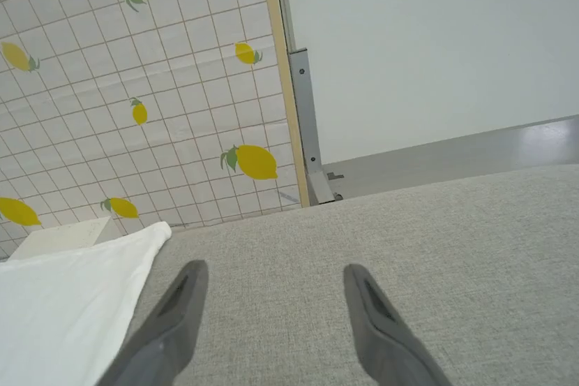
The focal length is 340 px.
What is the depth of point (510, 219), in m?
0.218
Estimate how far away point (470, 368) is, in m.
0.143
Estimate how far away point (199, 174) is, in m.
0.772
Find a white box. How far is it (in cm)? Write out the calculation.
Position in the image: (61, 238)
Edge pixels: (18, 247), (117, 227)
Size in the image = √((117 − 18)² + (247 − 227)²) = 101 px
Real size ≈ 24.5 cm
Distance = focal length × real size ÷ size in the image = 340 × 24.5 ÷ 101 = 82.5 cm
